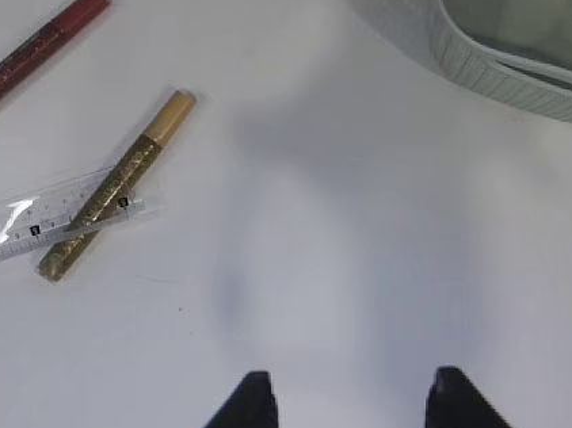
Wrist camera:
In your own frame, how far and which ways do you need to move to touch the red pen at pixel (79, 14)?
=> 0.149 meters left, 0.037 meters up and 0.312 meters forward.
